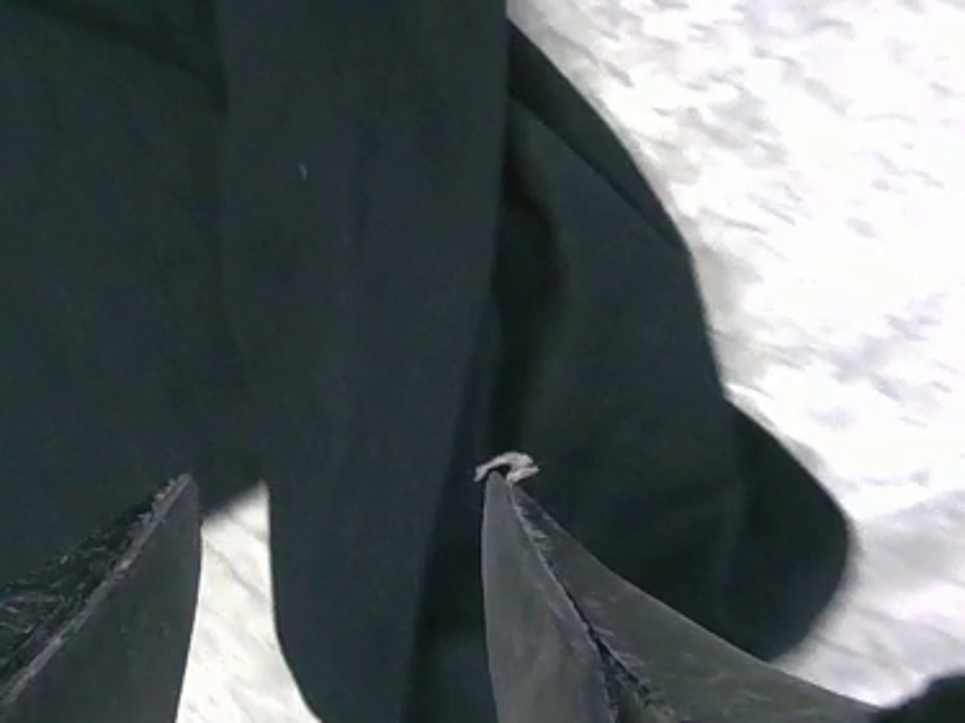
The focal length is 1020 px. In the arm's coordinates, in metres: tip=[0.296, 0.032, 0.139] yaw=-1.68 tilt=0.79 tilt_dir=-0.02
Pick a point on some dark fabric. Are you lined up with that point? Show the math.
Dark fabric: pixel (81, 135)
Where the gripper would land if it went straight down: (386, 431)
Gap right in the image ≈ -0.088 m
Gap up in the image ≈ 0.074 m
Image right, in the arm's axes = (cos(yaw), sin(yaw)) = (cos(-1.68), sin(-1.68)) = (-0.109, -0.994)
Image up, in the arm's axes = (-sin(yaw), cos(yaw)) = (0.994, -0.109)
Move = gap right × image right + gap up × image up = -0.088 × (-0.109, -0.994) + 0.074 × (0.994, -0.109) = (0.083, 0.079) m
Goal = tip + move = (0.296, 0.032) + (0.083, 0.079) = (0.379, 0.111) m
Length of the move = √(0.083² + 0.079²) = 0.115 m
Lined up (within 0.02 m)? 0.115 ≥ 0.02, so no
